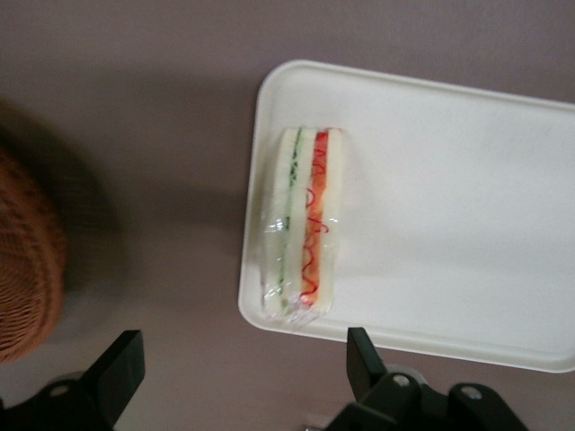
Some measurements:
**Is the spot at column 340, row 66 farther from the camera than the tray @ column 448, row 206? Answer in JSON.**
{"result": false}

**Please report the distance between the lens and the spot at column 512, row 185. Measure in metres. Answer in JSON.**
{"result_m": 0.296}

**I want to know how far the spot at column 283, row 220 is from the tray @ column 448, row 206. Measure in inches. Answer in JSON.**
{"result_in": 6.1}

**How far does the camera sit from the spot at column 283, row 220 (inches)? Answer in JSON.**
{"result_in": 10.1}

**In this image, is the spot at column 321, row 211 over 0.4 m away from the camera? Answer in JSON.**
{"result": false}

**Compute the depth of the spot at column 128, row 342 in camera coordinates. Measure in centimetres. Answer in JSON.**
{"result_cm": 13.1}

